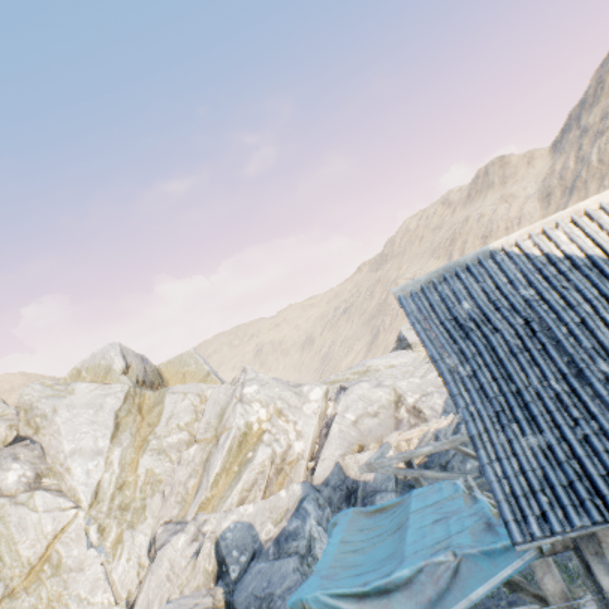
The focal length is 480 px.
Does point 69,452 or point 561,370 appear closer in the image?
point 561,370

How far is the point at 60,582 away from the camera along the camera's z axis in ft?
65.9

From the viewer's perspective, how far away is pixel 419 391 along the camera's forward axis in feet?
73.2

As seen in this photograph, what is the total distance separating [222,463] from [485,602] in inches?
488

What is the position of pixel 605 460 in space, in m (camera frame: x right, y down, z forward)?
(2.93, 1.54, 5.36)

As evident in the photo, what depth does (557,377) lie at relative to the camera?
623 cm

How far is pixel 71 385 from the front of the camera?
27.0 meters

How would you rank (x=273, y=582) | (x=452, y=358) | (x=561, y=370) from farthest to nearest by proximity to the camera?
(x=273, y=582) > (x=452, y=358) > (x=561, y=370)

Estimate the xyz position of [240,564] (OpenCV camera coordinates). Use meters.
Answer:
(-2.42, 9.13, 17.16)

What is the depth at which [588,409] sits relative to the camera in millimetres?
5792

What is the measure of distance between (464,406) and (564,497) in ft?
4.64

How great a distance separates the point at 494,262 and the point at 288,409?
53.9ft

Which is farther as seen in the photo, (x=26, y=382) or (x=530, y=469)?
(x=26, y=382)

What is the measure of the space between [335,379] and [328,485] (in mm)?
13345

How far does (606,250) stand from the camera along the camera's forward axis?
696cm

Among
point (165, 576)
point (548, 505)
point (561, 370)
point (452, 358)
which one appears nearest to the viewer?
point (548, 505)

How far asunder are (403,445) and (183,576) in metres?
9.80

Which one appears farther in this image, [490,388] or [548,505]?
[490,388]

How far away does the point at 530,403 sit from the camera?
20.0ft

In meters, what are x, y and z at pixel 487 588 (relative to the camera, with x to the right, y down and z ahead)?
(2.05, 3.31, 6.15)

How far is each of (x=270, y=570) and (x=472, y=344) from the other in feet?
40.3

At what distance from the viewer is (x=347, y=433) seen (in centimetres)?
2149

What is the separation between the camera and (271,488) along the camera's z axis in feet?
68.0
